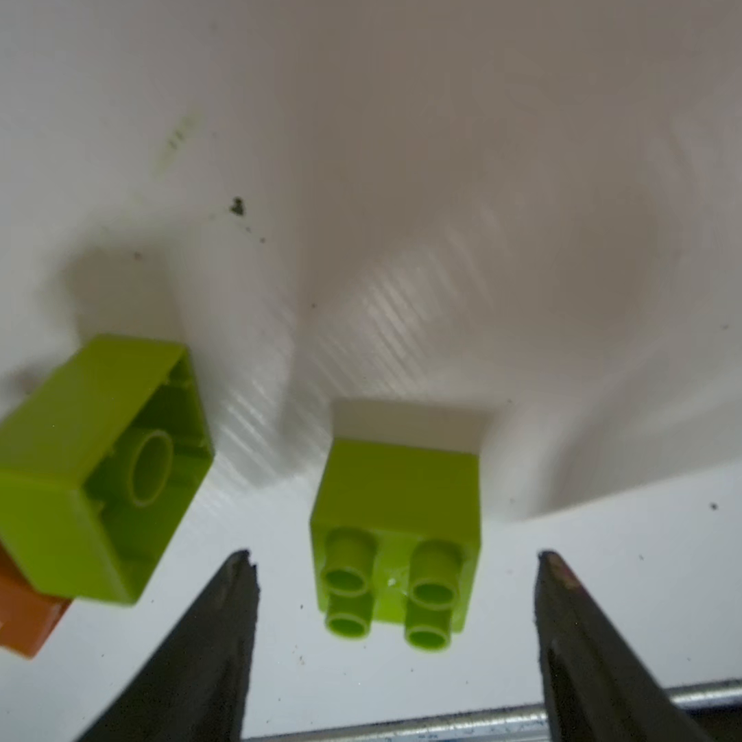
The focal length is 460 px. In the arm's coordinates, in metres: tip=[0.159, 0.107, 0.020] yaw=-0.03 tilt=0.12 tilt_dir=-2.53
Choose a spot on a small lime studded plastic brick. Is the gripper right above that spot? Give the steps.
Small lime studded plastic brick: at (396, 531)
Where the gripper would land: (394, 587)
Gap right in the picture ≈ 0.000 m
Gap up in the picture ≈ 0.018 m
Picture right, in the arm's axes = (cos(yaw), sin(yaw)) = (cos(-0.03), sin(-0.03)) = (1.000, -0.030)
Picture up, in the arm's axes = (-sin(yaw), cos(yaw)) = (0.030, 1.000)
Move = gap right · picture right + gap up · picture up = 0.000 · (1.000, -0.030) + 0.018 · (0.030, 1.000) = (0.001, 0.018) m
Target = tip + move = (0.159, 0.107) + (0.001, 0.018) = (0.160, 0.125) m
Length of the move = √(0.001² + 0.018²) = 0.018 m
Lined up (within 0.02 m)? 0.018 < 0.02, so yes
